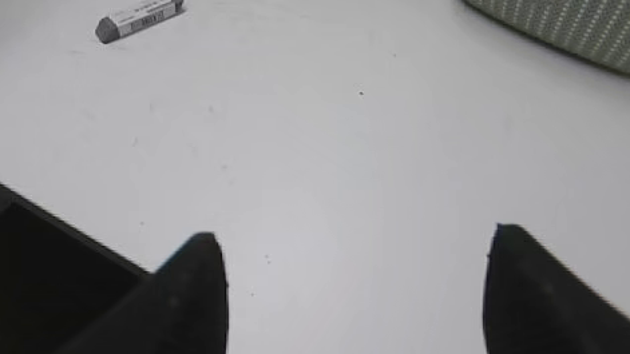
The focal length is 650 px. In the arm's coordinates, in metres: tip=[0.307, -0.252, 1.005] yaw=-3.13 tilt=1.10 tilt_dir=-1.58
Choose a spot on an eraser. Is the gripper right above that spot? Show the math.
Eraser: pixel (121, 24)
Spot straight below the gripper: below the image
Error right in the image ≈ -0.148 m
Error up in the image ≈ 0.292 m
Image right, in the arm's axes = (cos(yaw), sin(yaw)) = (cos(-3.13), sin(-3.13)) = (-1.000, -0.012)
Image up, in the arm's axes = (-sin(yaw), cos(yaw)) = (0.012, -1.000)
Move = error right · image right + error up · image up = -0.148 · (-1.000, -0.012) + 0.292 · (0.012, -1.000) = (0.152, -0.290) m
Target = tip + move = (0.307, -0.252) + (0.152, -0.290) = (0.459, -0.542) m
Length of the move = √(0.152² + (-0.290)²) = 0.327 m
Lined up (within 0.02 m)? 0.327 ≥ 0.02, so no
